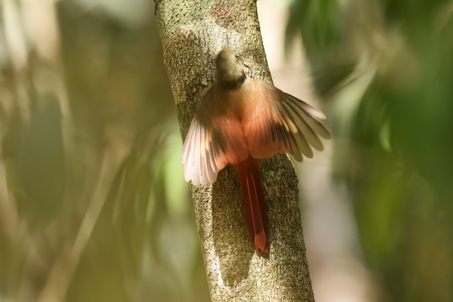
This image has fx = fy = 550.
camera range to the bird at x=248, y=134 = 14.3 inches.
camera range to pixel x=222, y=191 = 14.7 inches.
camera range to pixel x=230, y=99 = 14.5 inches.
camera range to pixel x=213, y=107 = 14.5 inches.
